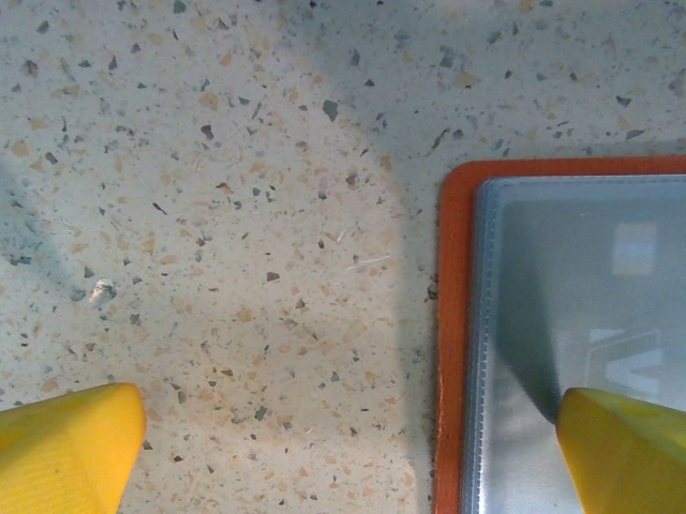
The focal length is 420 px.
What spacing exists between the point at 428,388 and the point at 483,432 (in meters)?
0.02

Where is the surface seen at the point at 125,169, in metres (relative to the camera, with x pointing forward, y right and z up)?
(0.095, -0.050, 0.020)

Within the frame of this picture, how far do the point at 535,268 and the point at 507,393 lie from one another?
31mm

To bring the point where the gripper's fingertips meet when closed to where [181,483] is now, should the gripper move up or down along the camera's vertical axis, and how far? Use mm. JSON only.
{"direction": "down", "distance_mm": 25}

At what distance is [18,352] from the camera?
0.337 ft

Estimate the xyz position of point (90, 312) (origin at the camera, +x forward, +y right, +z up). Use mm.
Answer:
(101, -61, -14)

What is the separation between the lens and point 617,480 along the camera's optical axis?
0.243ft

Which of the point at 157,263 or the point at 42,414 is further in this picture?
the point at 157,263

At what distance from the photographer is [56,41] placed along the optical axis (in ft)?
0.30

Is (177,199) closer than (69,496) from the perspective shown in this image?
No

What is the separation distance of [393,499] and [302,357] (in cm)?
4.5

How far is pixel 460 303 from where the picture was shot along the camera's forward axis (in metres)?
0.10

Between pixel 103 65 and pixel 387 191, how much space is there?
0.07 meters

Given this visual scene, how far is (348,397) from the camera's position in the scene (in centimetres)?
10.3

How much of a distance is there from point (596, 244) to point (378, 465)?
74 mm

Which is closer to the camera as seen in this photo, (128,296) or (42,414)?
(42,414)

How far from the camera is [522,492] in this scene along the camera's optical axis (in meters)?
0.11

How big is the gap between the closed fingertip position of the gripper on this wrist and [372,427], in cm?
1.5

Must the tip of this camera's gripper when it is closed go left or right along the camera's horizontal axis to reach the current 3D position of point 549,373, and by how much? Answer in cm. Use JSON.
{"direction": "right", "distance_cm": 4.8}

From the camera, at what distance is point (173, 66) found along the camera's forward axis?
9.1cm

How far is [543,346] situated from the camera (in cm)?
9.7

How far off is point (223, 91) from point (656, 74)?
9.4 cm

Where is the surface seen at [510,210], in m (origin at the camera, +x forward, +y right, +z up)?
(0.091, 0.037, 0.010)

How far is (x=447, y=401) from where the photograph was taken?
0.10 meters

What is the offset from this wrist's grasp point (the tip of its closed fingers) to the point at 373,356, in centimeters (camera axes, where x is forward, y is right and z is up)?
(0.8, 0.6, 1.0)
